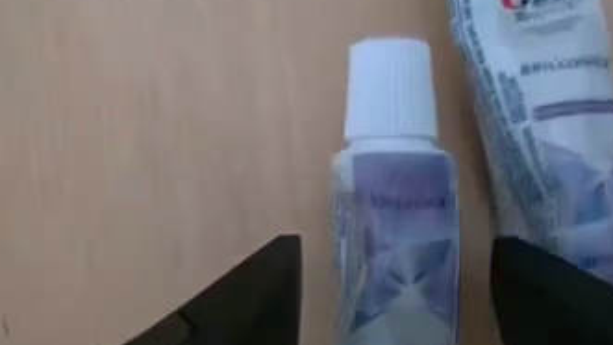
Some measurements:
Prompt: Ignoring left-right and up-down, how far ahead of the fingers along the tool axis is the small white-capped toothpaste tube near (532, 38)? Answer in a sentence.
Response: The fingertips would draw level with the small white-capped toothpaste tube near (532, 38) after a forward move of 1.5 cm.

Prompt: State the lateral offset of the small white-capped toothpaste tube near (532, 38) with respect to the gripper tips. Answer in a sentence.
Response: The left/right displacement of the small white-capped toothpaste tube near (532, 38) relative to the tool tip is 2.4 cm right.

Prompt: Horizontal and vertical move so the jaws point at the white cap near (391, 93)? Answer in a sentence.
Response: Before approaching the white cap near (391, 93), the arm must first move 0.2 cm left and 3.2 cm up.

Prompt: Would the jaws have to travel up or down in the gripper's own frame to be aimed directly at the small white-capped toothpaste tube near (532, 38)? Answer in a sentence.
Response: In the gripper's own frame, the vertical direction toward the small white-capped toothpaste tube near (532, 38) is up.

